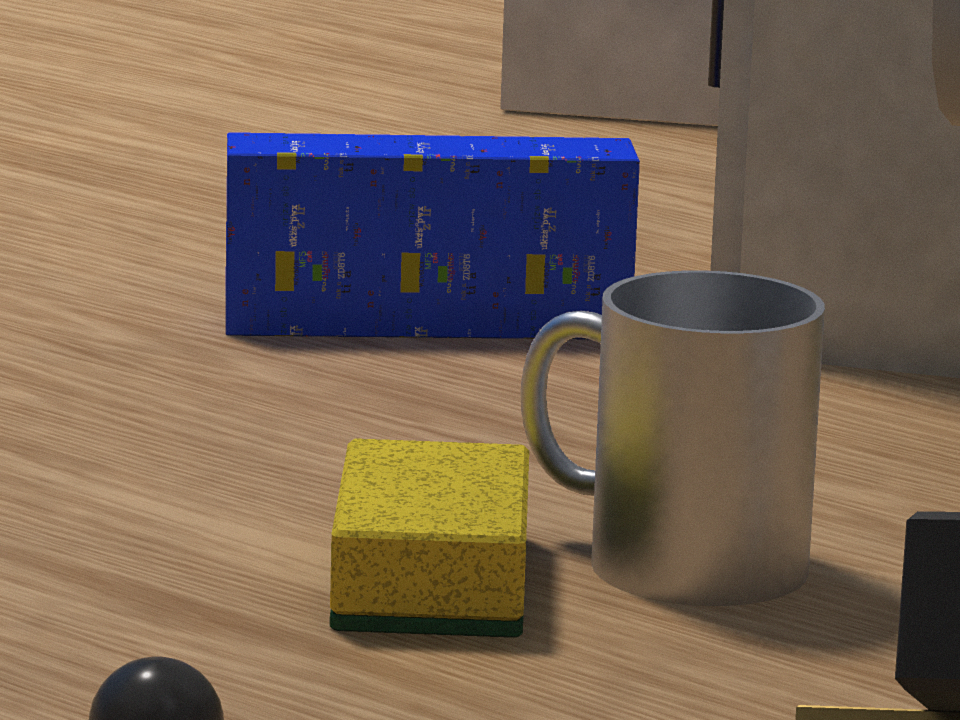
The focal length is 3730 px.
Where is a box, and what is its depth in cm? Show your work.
Position in the image: (423, 233)
Edges: (226, 233), (635, 239)
Span in pixels = sqrt((635 - 226)^2 + (239 - 233)^2) = 409 px
Actual span ≈ 18.1 cm
Distance from the camera = focal length * actual span / span in pixels = 3730 * 18.1 / 409 = 165.1 cm
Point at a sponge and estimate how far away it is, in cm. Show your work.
Position in the image: (430, 538)
Edges: (331, 534), (525, 541)
Span in pixels = sqrt((525 - 331)^2 + (541 - 534)^2) = 194 px
Actual span ≈ 6.8 cm
Distance from the camera = focal length * actual span / span in pixels = 3730 * 6.8 / 194 = 130.7 cm
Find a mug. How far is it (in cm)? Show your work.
Position in the image: (694, 433)
Edges: (657, 600), (677, 271)
Span in pixels = sqrt((677 - 657)^2 + (600 - 271)^2) = 330 px
Actual span ≈ 12.7 cm
Distance from the camera = focal length * actual span / span in pixels = 3730 * 12.7 / 330 = 143.5 cm
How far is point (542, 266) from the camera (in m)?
1.66
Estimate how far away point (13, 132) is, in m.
2.00
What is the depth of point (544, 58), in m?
2.06
